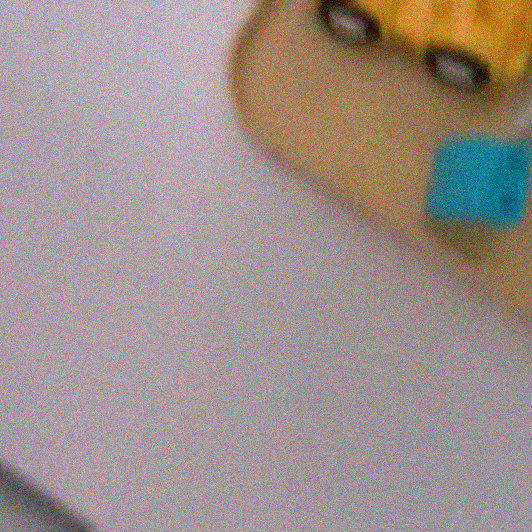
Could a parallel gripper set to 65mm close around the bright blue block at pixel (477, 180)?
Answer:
yes
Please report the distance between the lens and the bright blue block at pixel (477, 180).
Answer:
It's 246mm away.
